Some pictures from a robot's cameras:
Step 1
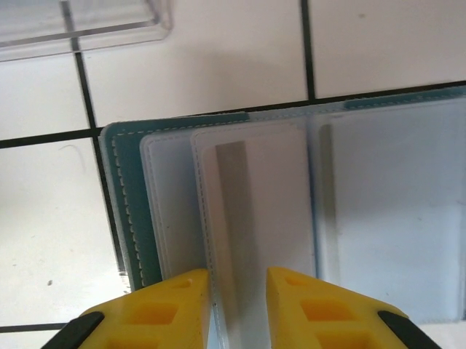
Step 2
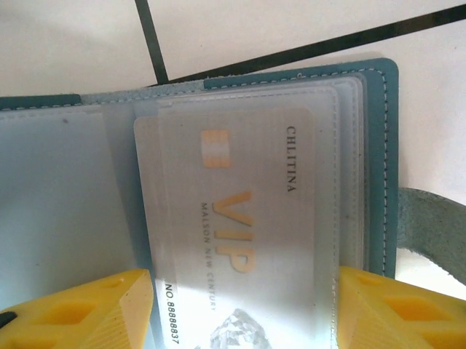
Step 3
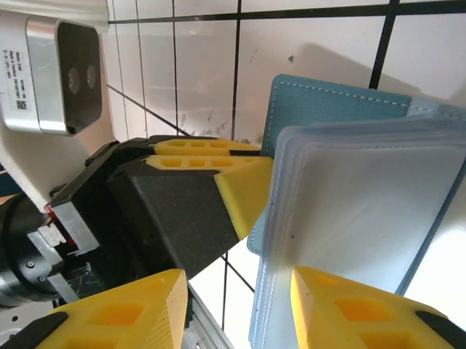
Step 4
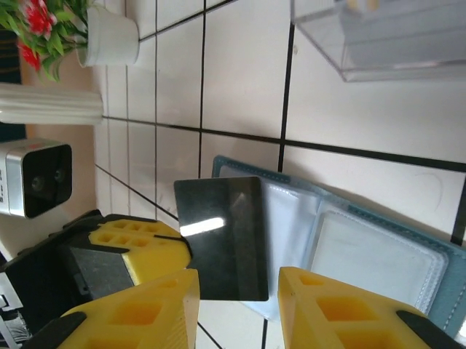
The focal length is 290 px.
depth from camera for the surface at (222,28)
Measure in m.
0.224 m

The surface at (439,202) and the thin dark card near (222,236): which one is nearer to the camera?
the surface at (439,202)

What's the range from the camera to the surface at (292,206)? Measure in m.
0.167 m

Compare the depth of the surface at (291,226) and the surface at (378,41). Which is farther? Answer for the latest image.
the surface at (291,226)

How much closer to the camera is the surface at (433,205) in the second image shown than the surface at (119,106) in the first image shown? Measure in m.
0.047 m

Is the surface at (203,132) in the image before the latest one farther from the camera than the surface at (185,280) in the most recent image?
yep

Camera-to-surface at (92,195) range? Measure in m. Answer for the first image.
0.139 m

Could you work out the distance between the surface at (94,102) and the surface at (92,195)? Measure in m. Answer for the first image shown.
0.044 m

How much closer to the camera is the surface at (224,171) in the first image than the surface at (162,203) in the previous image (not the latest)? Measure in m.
0.027 m

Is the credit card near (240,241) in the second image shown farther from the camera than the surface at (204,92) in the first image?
nope

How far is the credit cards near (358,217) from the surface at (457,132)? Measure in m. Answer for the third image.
0.039 m

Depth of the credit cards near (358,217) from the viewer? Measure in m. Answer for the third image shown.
0.093 m

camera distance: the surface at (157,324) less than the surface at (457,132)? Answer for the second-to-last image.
yep

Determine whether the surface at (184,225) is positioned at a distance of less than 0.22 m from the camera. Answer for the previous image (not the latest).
yep

